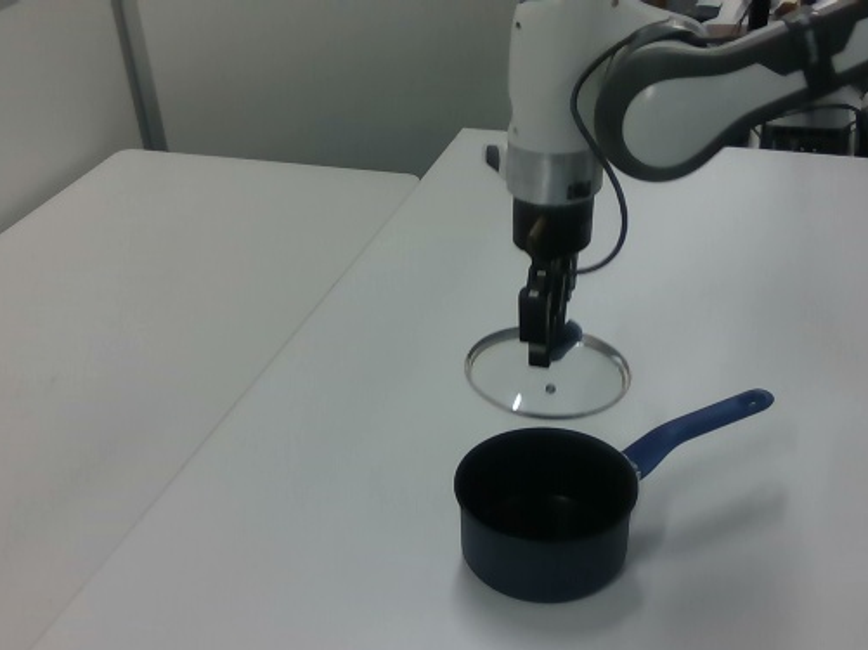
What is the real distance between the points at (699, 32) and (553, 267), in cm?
23.4
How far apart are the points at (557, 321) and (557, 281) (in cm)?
8.5
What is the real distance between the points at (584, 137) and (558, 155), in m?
0.026
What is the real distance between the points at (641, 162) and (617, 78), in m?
0.065
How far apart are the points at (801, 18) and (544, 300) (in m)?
0.311
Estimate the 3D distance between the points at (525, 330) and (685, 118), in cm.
26.8
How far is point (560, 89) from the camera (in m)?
0.873
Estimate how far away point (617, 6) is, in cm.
85.5
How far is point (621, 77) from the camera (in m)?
0.799
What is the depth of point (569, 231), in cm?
95.4
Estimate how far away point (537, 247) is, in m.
0.966
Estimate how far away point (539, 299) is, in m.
0.962
